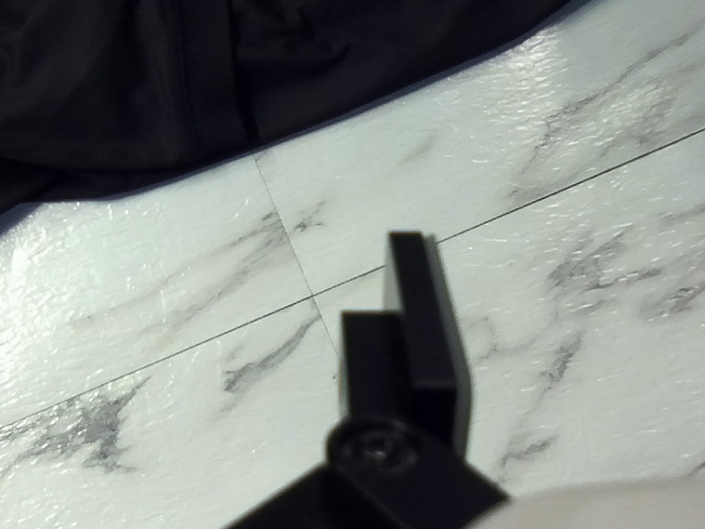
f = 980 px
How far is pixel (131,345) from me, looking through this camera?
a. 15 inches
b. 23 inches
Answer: b.
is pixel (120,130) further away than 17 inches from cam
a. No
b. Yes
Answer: b.
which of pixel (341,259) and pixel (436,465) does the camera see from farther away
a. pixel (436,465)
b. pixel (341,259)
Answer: b.
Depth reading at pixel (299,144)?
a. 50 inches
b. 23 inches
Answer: b.
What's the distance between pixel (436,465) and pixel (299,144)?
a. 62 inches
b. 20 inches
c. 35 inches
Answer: b.
